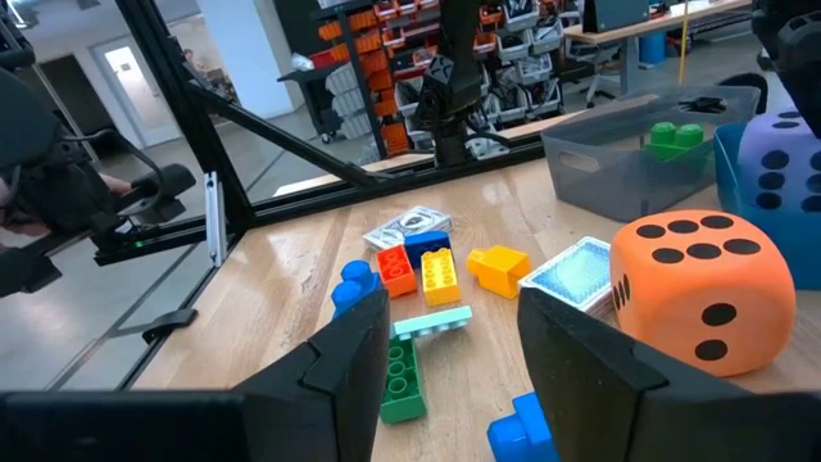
Is the big orange spotted die seen at (699,271) within a radius of 300 mm around the gripper fingertips?
[A] No [B] Yes
Answer: [B] Yes
How far must the end effector travel sideways and vertically to aim directly at the green brick seen at (403,399)?
[A] left: 17 mm, down: 143 mm [B] left: 17 mm, up: 143 mm
Answer: [A] left: 17 mm, down: 143 mm
How far ahead of the fingertips, along the gripper's axis, is the green brick seen at (403,399)?
[A] 122 mm [B] 63 mm
Answer: [A] 122 mm
